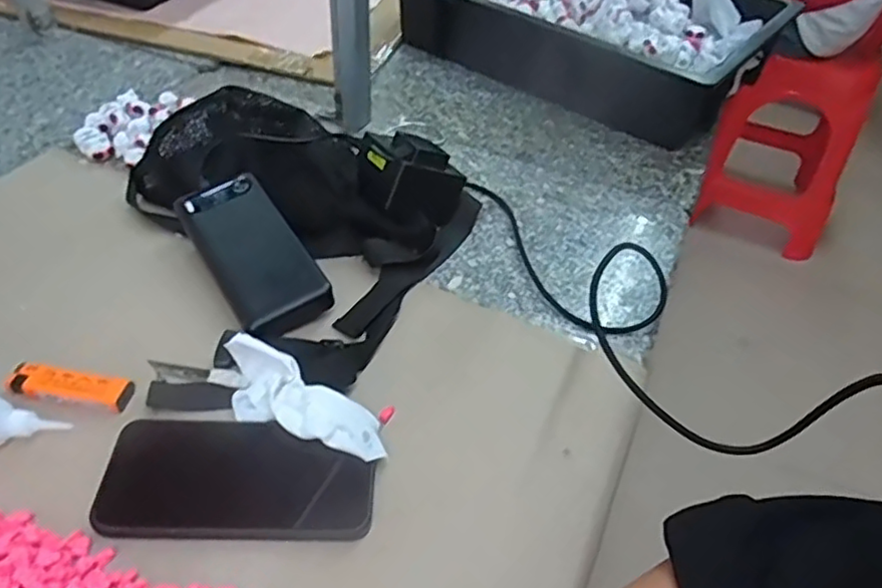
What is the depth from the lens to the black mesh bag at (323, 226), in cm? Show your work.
Opposite edges: (160, 123), (400, 312)
Real size across the view ~ 25.8 cm
Apparent size = sqrt((400 - 160)**2 + (312 - 123)**2) = 305 px
Focal length ~ 640 px
Distance from the camera = focal length * real size / apparent size = 640 * 25.8 / 305 = 54.1 cm
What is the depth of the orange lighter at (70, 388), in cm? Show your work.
Opposite edges: (10, 375), (131, 398)
Real size across the view ~ 8.5 cm
Apparent size = sqrt((131 - 10)**2 + (398 - 375)**2) = 123 px
Distance from the camera = focal length * real size / apparent size = 640 * 8.5 / 123 = 44.2 cm
